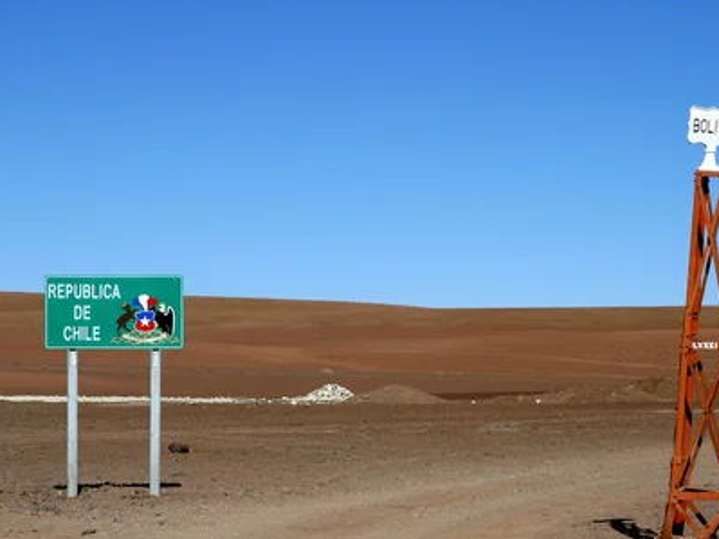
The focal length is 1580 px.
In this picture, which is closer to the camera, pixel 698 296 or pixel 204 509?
pixel 698 296

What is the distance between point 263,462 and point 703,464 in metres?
6.54

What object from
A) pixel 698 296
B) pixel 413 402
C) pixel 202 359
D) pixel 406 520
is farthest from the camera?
pixel 202 359

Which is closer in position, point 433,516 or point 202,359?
point 433,516

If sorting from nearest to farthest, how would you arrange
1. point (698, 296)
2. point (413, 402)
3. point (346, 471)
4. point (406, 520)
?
point (698, 296)
point (406, 520)
point (346, 471)
point (413, 402)

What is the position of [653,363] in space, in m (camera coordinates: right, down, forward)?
(13.49, 4.30, 72.50)

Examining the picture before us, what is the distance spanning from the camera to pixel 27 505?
694 inches

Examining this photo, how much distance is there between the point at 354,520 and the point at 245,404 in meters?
24.1

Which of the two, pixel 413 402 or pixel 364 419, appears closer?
pixel 364 419

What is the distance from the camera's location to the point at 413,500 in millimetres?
18227

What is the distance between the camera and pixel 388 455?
24929 mm

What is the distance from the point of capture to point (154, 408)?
1912 cm

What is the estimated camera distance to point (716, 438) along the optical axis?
14112mm

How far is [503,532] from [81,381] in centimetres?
3849

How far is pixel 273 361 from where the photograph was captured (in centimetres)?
7437

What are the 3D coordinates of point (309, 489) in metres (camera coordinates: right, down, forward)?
(-0.62, 2.72, 19.54)

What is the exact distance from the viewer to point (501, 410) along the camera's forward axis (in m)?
37.7

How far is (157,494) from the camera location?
18634mm

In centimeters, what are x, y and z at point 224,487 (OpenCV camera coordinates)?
(-170, 274, 1989)

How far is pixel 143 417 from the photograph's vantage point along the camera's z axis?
34.4 metres

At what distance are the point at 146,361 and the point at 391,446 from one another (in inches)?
1676

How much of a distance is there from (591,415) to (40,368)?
31585 mm

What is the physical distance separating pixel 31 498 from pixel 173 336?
2.53 m
